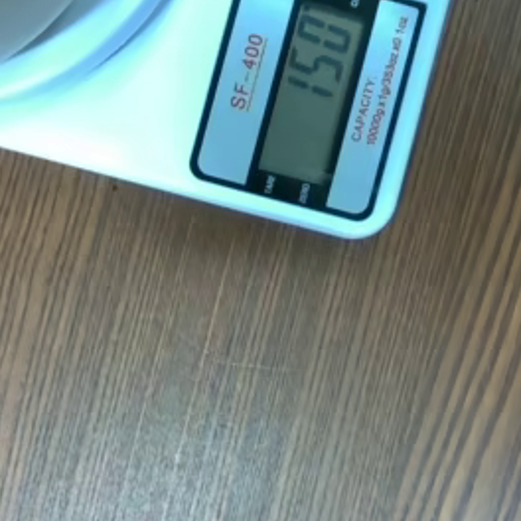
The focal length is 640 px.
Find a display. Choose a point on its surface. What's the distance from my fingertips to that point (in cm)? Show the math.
Where the fingertips would meet: pixel (295, 428), depth ~ 9.5 cm
Display: pixel (320, 70), depth ~ 18.8 cm
Forward = object depth - fingertip depth = 18.8 - 9.5 = 9.3 cm
Right of the fingertips ~ 0.6 cm
Down from the fingertips ~ -7.2 cm
Total distance = sqrt(forward**2 + right**2 + down**2) = sqrt(9.3**2 + 0.6**2 + (-7.2)**2) = 11.8 cm
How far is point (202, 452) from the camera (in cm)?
20.7
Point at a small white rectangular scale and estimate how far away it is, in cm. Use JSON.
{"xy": [249, 109], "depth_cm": 18.7}
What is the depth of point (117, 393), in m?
0.208
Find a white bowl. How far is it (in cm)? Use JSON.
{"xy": [8, 2], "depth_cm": 11.5}
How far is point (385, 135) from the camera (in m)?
0.190
